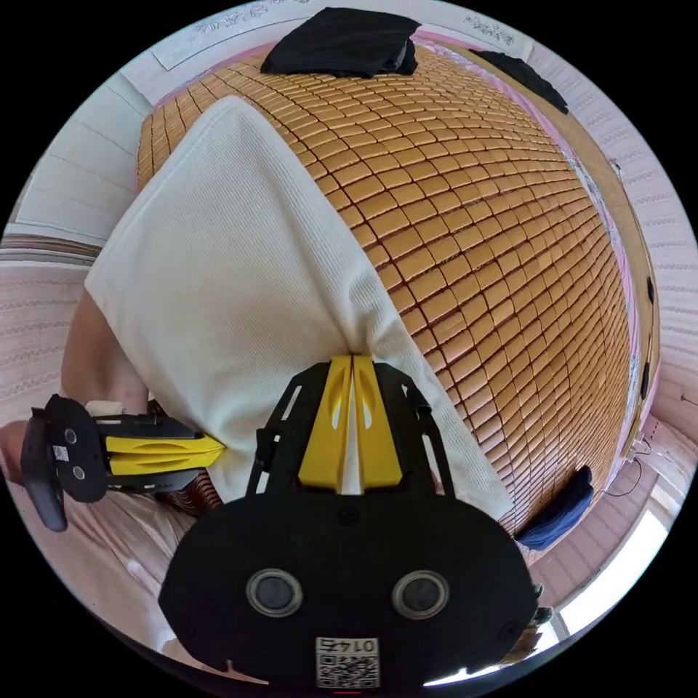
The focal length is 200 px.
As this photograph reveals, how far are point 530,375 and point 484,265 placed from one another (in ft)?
0.457

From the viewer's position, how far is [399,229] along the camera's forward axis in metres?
0.156

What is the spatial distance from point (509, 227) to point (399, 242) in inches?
5.67

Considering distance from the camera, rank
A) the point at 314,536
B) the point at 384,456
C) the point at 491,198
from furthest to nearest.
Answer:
the point at 491,198 → the point at 384,456 → the point at 314,536

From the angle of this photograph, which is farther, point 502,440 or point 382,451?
point 502,440

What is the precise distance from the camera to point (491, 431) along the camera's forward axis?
18.7cm

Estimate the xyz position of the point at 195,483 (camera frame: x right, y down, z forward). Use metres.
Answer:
(-0.260, 0.214, 0.237)

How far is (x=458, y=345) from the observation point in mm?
173

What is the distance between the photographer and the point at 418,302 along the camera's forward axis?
166 millimetres

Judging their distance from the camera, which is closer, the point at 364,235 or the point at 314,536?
the point at 314,536

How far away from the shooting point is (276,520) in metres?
0.041

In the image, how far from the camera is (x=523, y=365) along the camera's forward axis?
0.181 m

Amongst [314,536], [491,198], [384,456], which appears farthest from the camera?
[491,198]

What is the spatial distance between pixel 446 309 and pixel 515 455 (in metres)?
0.219

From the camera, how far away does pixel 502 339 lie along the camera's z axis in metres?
0.177

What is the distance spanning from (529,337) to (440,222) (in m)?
0.161

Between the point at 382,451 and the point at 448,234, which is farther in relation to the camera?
the point at 448,234

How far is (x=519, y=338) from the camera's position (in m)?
0.177

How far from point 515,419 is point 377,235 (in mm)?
254

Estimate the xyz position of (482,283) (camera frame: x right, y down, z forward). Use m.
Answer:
(0.129, -0.071, 0.167)

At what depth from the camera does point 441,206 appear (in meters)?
0.154

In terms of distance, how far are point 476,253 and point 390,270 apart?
0.095m

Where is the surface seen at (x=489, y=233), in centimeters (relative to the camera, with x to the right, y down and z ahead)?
(14.5, -12.7, 15.9)
